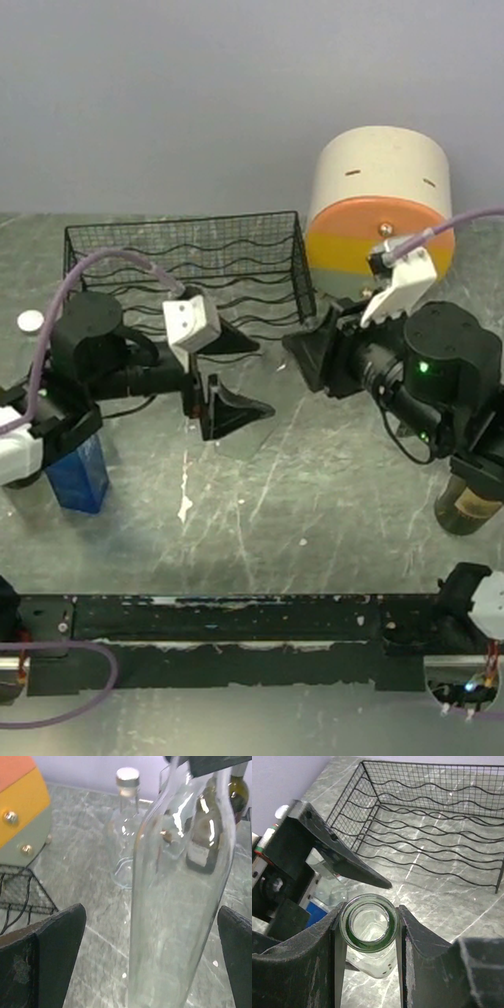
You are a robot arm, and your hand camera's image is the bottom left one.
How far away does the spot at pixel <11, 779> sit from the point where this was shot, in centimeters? Looking through the camera, the spot at pixel <11, 779> is about 41.2 centimeters away.
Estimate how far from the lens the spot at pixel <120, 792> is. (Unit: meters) The camera is separated from the spot at pixel <120, 792> by 0.333 meters.
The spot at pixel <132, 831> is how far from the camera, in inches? Measured from the camera, the spot at pixel <132, 831> is 15.1 inches away.
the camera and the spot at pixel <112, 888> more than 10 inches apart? yep
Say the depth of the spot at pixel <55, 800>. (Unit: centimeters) Relative to the camera, the spot at pixel <55, 800> sits at a depth of 68.4 centimeters.
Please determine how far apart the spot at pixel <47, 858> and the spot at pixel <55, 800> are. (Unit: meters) The 3D distance between the spot at pixel <47, 858> and the spot at pixel <55, 800> comes to 0.226 meters.
